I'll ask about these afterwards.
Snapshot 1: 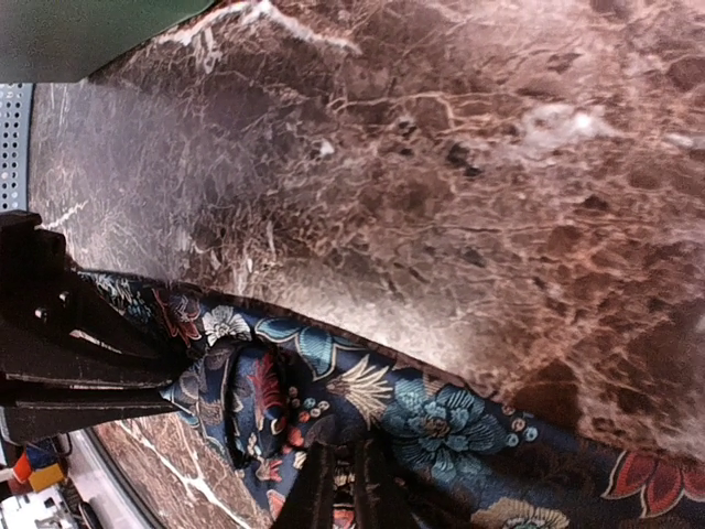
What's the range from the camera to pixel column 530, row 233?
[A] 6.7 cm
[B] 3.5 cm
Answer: [A] 6.7 cm
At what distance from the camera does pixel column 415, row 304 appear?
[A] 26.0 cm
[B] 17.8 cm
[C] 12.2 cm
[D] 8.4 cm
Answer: [D] 8.4 cm
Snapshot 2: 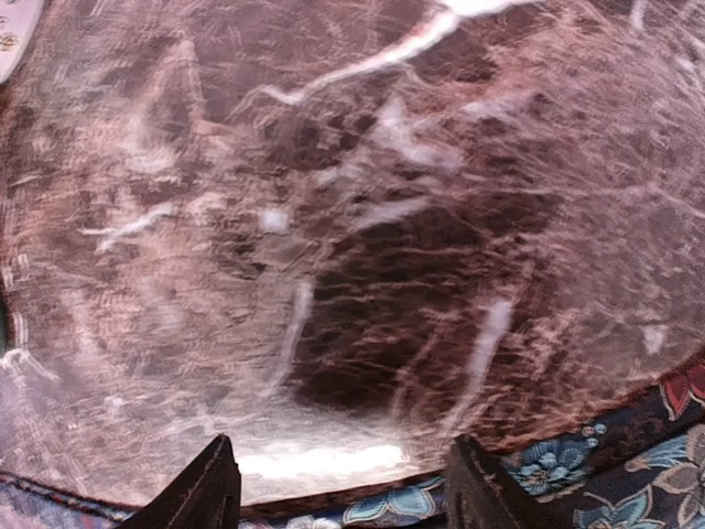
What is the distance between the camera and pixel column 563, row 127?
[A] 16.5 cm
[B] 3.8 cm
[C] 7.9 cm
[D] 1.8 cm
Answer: [C] 7.9 cm
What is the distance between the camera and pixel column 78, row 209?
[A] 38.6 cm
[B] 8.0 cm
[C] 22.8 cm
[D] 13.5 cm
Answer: [D] 13.5 cm
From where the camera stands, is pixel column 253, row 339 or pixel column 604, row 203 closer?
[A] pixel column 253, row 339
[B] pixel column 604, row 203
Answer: [B] pixel column 604, row 203
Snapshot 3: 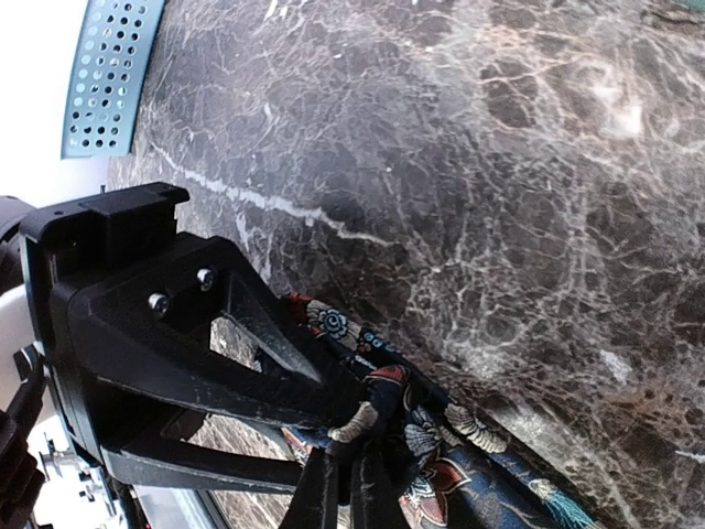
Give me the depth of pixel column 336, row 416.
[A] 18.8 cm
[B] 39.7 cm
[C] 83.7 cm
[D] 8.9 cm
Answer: [D] 8.9 cm
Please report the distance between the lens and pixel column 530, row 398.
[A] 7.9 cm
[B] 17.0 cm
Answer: [A] 7.9 cm
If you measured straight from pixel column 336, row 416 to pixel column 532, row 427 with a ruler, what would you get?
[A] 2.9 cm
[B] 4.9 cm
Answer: [B] 4.9 cm
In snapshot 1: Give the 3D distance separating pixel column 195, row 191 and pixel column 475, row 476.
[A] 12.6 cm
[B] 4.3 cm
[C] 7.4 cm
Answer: [A] 12.6 cm
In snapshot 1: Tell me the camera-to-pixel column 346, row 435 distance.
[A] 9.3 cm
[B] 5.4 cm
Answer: [A] 9.3 cm
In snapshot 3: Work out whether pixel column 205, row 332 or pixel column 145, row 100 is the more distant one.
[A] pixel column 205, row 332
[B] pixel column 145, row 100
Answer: [B] pixel column 145, row 100
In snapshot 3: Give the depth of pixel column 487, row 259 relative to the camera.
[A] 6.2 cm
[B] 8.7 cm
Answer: [B] 8.7 cm
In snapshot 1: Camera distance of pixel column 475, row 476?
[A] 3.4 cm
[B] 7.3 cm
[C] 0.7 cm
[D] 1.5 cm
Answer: [B] 7.3 cm
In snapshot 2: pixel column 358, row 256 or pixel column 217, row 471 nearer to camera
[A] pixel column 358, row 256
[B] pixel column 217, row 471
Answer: [B] pixel column 217, row 471
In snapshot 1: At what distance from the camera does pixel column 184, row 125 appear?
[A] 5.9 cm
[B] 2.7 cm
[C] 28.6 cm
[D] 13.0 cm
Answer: [D] 13.0 cm
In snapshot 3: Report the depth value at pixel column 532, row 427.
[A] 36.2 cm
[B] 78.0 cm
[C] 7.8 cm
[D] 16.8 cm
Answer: [C] 7.8 cm
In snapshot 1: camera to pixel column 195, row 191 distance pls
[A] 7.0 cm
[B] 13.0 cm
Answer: [B] 13.0 cm
